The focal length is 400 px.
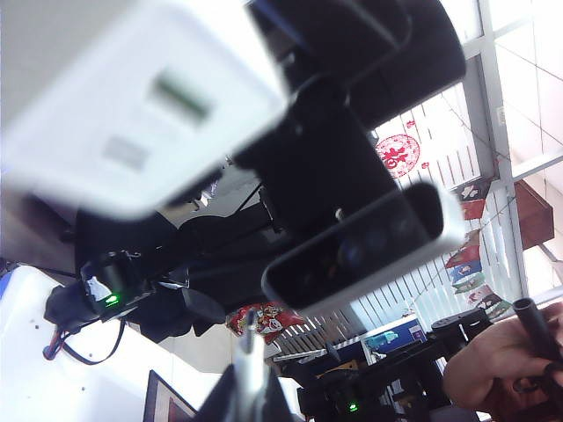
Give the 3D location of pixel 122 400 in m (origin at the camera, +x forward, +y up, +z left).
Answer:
(0.587, -0.276, 0.243)

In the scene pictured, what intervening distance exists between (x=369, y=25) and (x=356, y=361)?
3.26 metres

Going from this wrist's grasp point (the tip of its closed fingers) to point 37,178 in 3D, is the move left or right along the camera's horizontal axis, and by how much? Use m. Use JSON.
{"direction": "left", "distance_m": 0.032}

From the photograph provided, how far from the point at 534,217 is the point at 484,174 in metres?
0.96

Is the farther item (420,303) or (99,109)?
(420,303)

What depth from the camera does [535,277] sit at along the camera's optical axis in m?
3.53

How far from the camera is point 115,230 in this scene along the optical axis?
1.28 m

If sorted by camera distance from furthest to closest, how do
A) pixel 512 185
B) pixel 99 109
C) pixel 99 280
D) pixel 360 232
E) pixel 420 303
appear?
pixel 420 303
pixel 512 185
pixel 99 280
pixel 360 232
pixel 99 109

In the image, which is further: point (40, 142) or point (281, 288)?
point (281, 288)

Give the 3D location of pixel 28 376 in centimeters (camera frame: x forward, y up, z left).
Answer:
(46.7, -19.2, 30.4)

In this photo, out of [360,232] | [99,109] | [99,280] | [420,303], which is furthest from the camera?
[420,303]

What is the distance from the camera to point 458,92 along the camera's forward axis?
6.694ft

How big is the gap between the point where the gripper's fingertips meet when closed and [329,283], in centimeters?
5.2

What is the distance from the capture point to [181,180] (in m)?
0.08

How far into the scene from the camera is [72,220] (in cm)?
166.9

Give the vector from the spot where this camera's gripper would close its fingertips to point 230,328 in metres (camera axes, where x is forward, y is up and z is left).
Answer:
(2.742, -0.788, 0.410)

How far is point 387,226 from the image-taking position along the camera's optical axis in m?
0.14

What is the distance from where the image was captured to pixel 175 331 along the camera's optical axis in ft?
4.38

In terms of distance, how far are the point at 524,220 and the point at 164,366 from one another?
307.2 centimetres

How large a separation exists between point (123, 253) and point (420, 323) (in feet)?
9.77

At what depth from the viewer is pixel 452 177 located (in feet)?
7.81

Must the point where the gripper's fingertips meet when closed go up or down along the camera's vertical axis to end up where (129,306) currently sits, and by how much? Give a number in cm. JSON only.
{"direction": "down", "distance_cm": 9.0}

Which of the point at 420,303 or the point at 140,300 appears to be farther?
the point at 420,303

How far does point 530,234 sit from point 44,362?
11.294 ft

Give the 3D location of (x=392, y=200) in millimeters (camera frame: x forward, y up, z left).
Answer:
(143, 4, -37)

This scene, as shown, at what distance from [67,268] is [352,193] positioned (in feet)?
5.69

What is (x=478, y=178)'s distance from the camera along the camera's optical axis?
2425 mm
